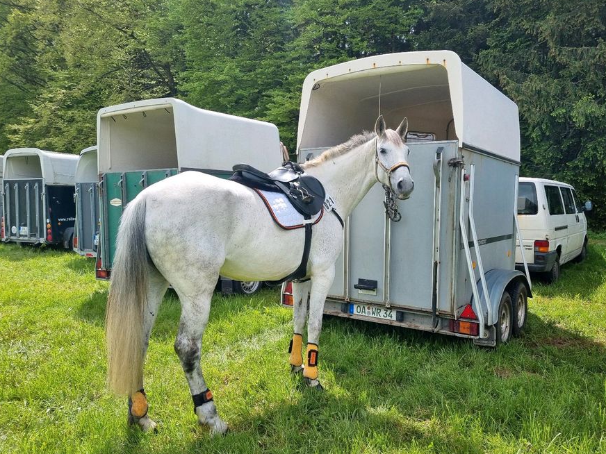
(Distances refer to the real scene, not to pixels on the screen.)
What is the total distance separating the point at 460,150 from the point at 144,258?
9.94 feet

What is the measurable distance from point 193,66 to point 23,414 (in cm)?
1648

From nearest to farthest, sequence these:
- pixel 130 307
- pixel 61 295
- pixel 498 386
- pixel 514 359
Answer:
pixel 130 307 < pixel 498 386 < pixel 514 359 < pixel 61 295

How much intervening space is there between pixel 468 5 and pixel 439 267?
17.0m

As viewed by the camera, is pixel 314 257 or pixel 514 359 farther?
pixel 514 359

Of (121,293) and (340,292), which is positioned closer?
(121,293)

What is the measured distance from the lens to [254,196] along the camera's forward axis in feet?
11.0

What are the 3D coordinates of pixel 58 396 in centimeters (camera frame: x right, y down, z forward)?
(-209, 145, 379)

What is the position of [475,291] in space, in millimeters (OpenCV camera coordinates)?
(1694, 640, 4261)

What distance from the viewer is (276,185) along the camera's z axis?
11.7 feet

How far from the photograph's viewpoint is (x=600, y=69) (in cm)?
1422

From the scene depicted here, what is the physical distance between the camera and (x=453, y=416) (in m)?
3.29

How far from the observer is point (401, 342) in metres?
4.97

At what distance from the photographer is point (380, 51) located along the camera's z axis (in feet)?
56.6

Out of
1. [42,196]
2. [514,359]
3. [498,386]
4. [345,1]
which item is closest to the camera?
[498,386]

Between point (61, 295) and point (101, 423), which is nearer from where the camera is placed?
point (101, 423)

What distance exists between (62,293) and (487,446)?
686 cm

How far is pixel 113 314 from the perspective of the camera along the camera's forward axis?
2.90m

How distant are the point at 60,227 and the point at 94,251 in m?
4.23

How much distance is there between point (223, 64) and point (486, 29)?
10.2 metres

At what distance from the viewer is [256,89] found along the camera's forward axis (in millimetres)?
16679

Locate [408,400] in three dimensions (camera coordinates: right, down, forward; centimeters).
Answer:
(88, 144, 360)

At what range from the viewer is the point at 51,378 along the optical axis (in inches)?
159
